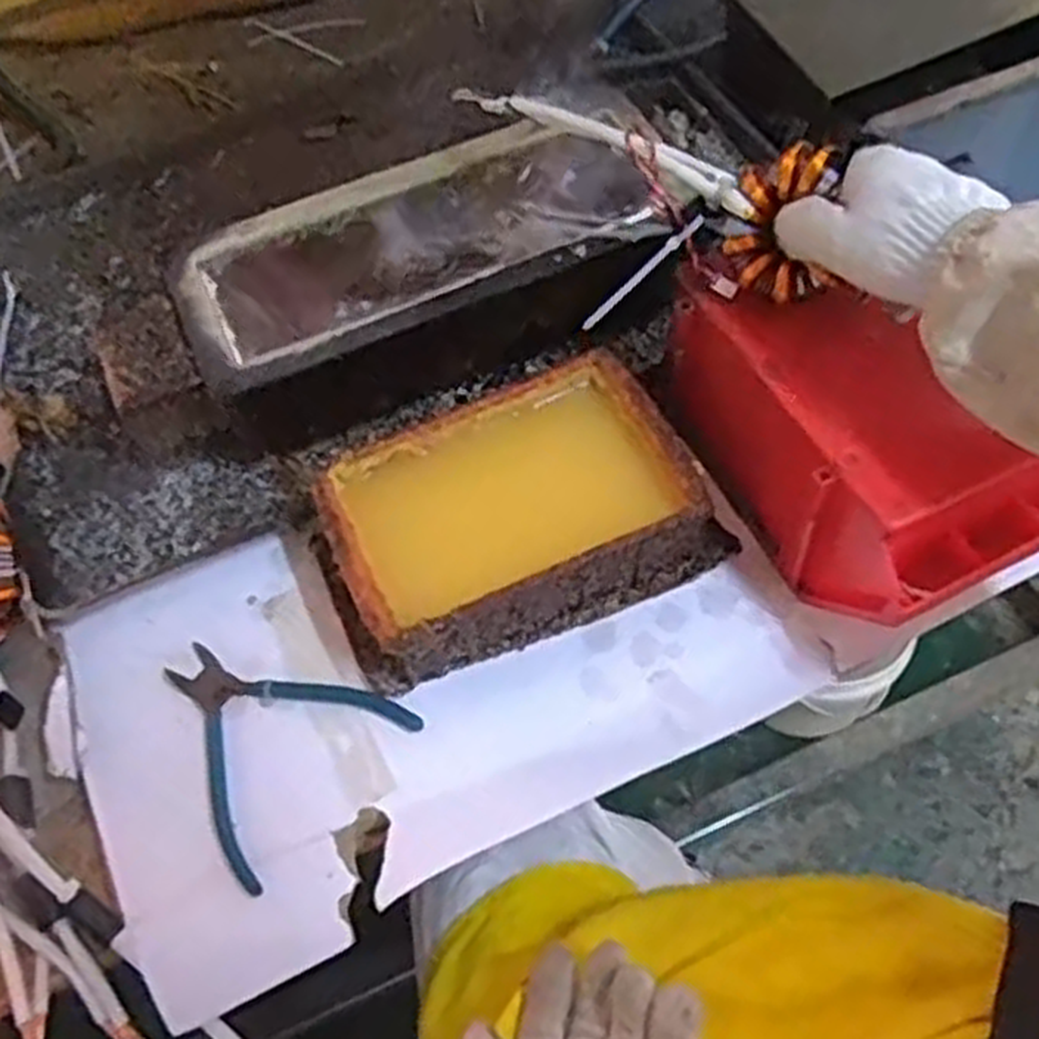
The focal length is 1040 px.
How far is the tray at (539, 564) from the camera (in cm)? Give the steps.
Edge pixels: (333, 602), (689, 454)
True size across the line of sight ~ 22.8 cm
Size in the image = sqrt((689 - 333)**2 + (602 - 454)**2) = 386 px
Distance from the camera = focal length * true size / size in the image = 1040 * 22.8 / 386 = 61.4 cm
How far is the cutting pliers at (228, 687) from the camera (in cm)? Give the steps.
Edge pixels: (414, 712), (242, 888)
True size across the line of sight ~ 14.0 cm
Size in the image = sqrt((414 - 242)**2 + (888 - 712)**2) = 246 px
Distance from the camera = focal length * true size / size in the image = 1040 * 14.0 / 246 = 59.2 cm
